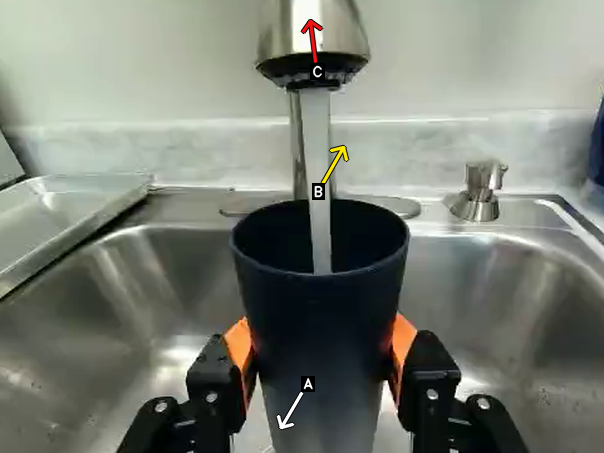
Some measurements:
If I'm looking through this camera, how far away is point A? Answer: Around 0.135 m.
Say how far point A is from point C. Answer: Around 0.179 m.
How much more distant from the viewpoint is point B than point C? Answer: Around 0.304 m.
